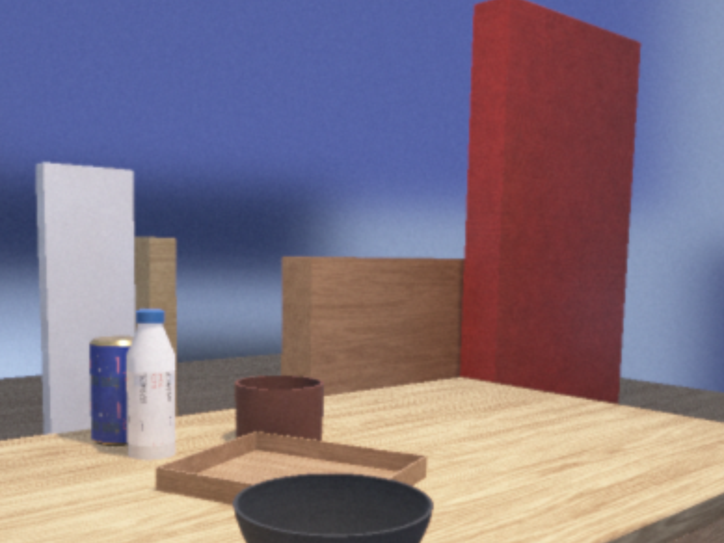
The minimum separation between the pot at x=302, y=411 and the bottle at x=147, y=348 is 75 millimetres.
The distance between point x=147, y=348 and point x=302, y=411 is 187 millimetres.
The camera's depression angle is 2 degrees.
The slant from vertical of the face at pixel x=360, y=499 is 21 degrees.
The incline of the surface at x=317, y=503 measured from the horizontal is 67 degrees.
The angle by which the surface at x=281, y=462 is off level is 2 degrees.
